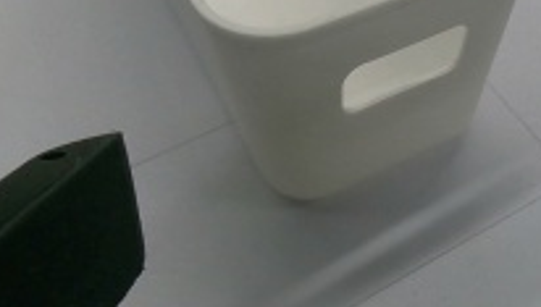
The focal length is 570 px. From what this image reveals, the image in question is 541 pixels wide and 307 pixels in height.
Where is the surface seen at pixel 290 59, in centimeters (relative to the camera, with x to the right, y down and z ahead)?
(0.5, -2.2, 14.1)

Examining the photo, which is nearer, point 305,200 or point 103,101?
point 305,200

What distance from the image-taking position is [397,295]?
188 mm

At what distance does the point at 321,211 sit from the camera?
0.21 metres

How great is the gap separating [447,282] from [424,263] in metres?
0.01

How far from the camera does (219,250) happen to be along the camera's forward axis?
209 millimetres

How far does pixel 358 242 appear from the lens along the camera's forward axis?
20.1 centimetres

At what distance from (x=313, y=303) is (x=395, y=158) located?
60 mm

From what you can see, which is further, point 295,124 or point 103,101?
point 103,101

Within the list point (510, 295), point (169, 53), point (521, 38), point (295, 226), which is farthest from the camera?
point (169, 53)

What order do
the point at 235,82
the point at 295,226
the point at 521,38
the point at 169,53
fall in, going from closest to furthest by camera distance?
the point at 235,82 < the point at 295,226 < the point at 521,38 < the point at 169,53

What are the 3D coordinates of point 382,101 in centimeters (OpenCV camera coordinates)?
(3.4, -1.6, 17.1)

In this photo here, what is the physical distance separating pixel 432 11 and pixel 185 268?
0.12m

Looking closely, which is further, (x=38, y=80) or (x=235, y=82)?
(x=38, y=80)

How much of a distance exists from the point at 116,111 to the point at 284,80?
0.12 m

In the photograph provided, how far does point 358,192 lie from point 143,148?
88 millimetres

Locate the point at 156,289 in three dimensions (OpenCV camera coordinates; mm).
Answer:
(-39, 48, 205)

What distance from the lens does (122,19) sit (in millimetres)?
284

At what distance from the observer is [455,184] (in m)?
0.21

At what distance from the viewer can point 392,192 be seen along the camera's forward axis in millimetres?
210

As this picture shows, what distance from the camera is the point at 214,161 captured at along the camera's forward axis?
23.1 centimetres

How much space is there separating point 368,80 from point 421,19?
0.304ft

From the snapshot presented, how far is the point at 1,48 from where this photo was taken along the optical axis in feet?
0.93
